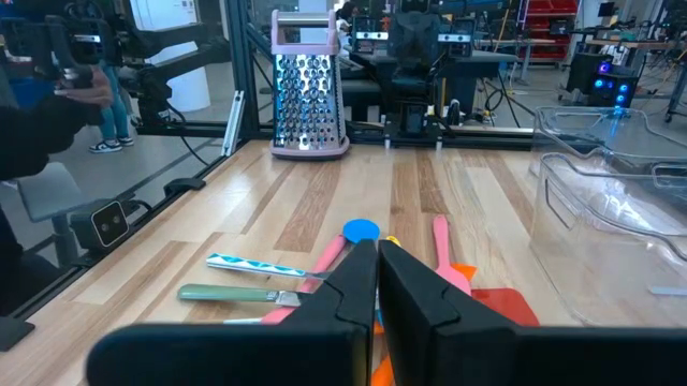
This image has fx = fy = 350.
Q1. Poking the handle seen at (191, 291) so it moves toward the image's vertical centre line: right or left side?
A1. left

Q2. If the gripper swept sideways toward the handle, which of its sides, right or left, would the gripper reach last, as seen from the camera?
A2. left

